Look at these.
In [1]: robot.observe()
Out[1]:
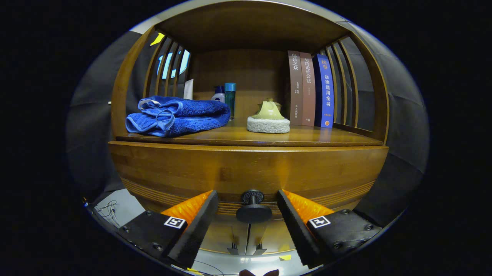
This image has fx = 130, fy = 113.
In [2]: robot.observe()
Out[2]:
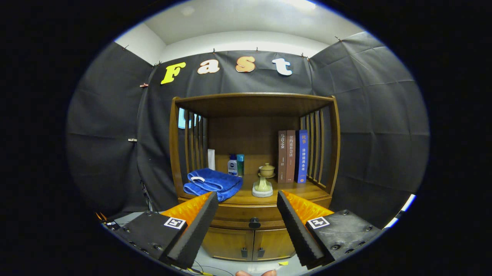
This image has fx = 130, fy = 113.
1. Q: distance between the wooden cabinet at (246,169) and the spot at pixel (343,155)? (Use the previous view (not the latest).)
about 0.121 m
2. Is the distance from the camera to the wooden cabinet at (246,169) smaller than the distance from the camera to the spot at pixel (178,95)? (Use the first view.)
yep
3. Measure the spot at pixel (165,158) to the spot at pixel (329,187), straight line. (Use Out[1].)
about 0.207 m
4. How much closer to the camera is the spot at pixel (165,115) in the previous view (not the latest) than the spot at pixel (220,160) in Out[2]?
0.542 m
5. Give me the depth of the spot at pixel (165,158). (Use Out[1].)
about 0.120 m
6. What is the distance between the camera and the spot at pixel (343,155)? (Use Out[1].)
about 0.125 m
